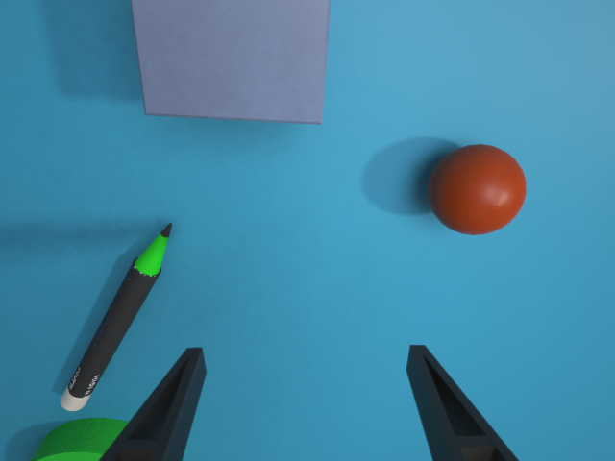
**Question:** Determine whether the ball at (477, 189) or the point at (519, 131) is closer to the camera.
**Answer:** The ball at (477, 189), I think.

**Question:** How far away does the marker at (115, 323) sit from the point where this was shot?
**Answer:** That's 0.200 meters.

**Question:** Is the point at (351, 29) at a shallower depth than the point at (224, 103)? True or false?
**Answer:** False

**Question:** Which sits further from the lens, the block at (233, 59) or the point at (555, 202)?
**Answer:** That would be the point at (555, 202).

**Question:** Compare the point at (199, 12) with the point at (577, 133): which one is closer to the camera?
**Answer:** That would be the point at (199, 12).

